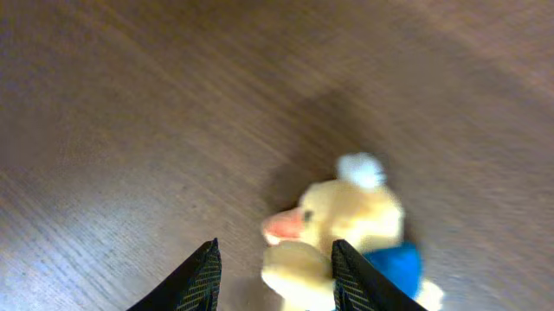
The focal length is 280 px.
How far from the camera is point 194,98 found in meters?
0.177

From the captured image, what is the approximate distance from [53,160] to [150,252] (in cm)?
9.6

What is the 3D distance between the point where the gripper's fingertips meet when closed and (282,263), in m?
0.011

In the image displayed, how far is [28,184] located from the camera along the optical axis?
203 mm

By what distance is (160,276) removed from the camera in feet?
0.637

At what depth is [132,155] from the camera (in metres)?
0.188

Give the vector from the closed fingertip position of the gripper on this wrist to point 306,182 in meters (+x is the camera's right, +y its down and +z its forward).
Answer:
(0.018, -0.018, 0.076)

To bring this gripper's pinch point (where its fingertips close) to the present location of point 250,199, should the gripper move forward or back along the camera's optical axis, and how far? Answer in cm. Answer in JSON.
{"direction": "forward", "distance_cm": 8.3}

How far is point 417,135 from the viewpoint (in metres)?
0.159

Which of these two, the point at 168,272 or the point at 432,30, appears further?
the point at 168,272

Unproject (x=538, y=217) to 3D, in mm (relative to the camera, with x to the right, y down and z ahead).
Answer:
(143, 34, 153)

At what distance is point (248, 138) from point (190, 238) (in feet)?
0.257

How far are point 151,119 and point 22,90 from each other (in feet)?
0.334

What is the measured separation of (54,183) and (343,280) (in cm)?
21.7

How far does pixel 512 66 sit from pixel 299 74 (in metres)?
0.113

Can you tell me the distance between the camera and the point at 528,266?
156 millimetres

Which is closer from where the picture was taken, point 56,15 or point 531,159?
point 531,159

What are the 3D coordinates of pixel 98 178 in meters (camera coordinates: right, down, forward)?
(-0.125, 0.015, 0.194)

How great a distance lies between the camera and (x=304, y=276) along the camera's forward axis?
104 millimetres

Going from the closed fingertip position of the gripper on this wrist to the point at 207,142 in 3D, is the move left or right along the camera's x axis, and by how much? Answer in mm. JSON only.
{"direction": "left", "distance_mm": 44}

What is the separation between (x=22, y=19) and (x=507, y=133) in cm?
31.2

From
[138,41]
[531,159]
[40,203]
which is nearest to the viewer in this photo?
[531,159]

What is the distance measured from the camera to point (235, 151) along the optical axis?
0.579 ft

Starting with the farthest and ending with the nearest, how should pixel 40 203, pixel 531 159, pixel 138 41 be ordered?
1. pixel 40 203
2. pixel 138 41
3. pixel 531 159

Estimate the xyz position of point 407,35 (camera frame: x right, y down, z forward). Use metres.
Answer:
(0.071, -0.067, 0.154)

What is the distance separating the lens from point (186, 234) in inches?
7.39

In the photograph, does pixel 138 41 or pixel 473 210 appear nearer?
pixel 473 210
